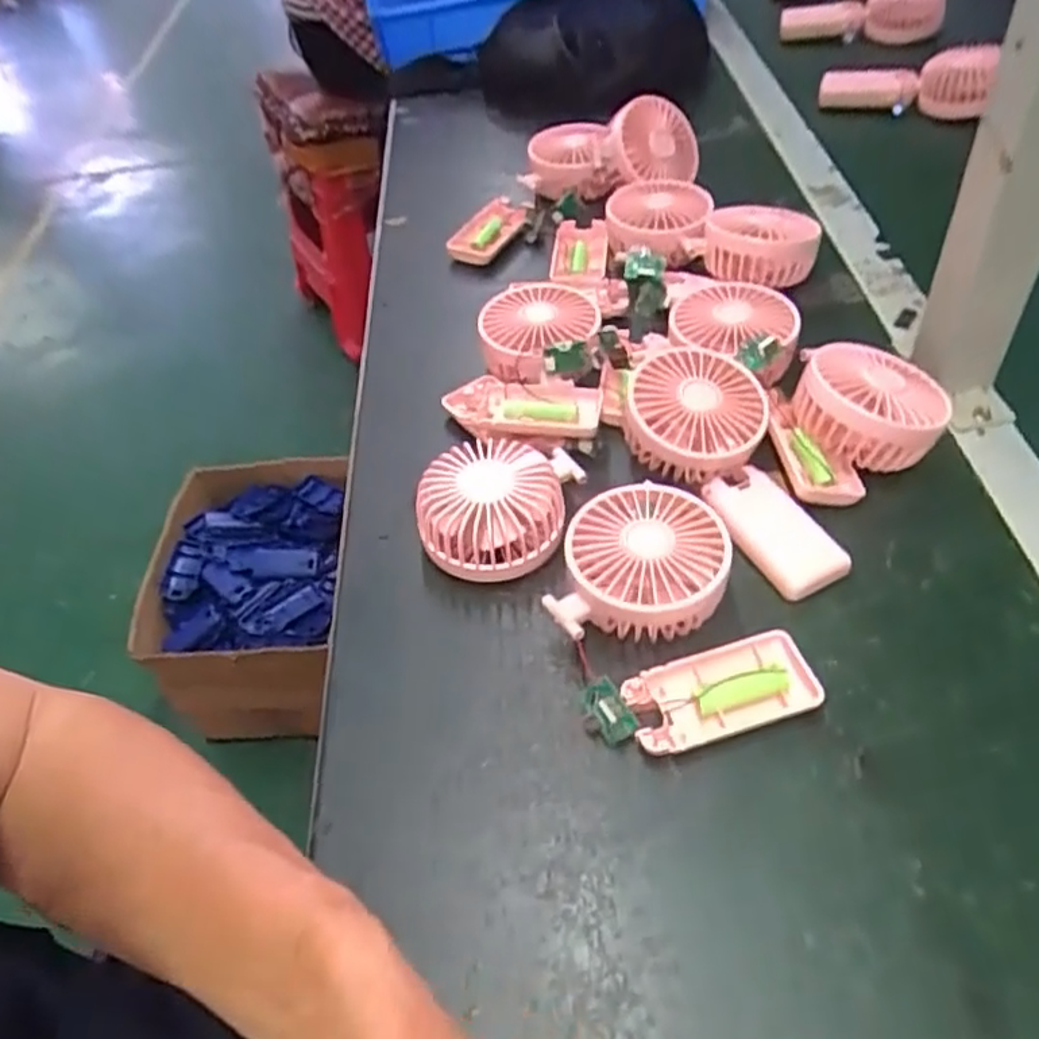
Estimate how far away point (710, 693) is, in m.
0.401
